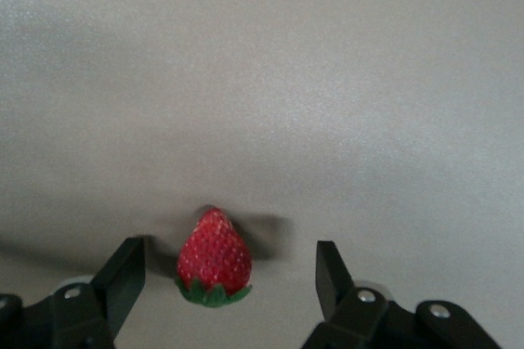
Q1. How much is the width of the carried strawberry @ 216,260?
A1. 2.8 centimetres

